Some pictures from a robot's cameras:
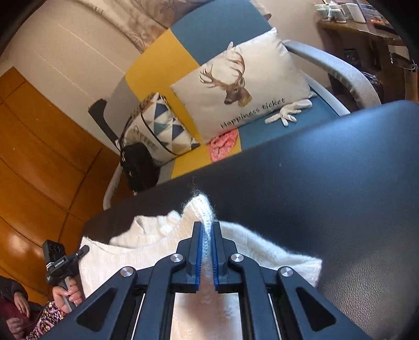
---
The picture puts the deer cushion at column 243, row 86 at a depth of 0.492 m.
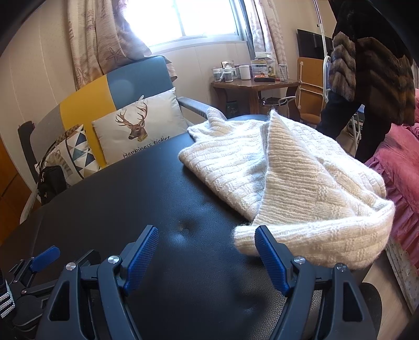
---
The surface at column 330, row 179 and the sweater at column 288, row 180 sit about 0.055 m from each other.
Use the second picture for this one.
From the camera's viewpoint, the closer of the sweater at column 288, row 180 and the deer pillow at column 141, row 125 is the sweater.
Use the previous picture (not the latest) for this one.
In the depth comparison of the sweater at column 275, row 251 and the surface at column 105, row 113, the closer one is the sweater at column 275, row 251.
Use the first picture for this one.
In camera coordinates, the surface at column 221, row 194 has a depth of 0.250 m.
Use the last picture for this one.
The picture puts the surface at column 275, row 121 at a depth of 0.198 m.
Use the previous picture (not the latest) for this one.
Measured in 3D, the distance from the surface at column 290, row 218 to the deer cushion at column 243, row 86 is 0.507 m.
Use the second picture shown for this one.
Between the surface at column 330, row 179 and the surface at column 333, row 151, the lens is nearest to the surface at column 330, row 179.
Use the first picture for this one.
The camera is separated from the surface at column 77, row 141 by 1.145 m.
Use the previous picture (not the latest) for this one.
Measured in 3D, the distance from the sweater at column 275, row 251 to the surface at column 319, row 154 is 0.139 m.
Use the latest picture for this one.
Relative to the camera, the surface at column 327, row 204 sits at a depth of 0.142 m.
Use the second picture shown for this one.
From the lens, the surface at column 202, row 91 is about 1.238 m away.
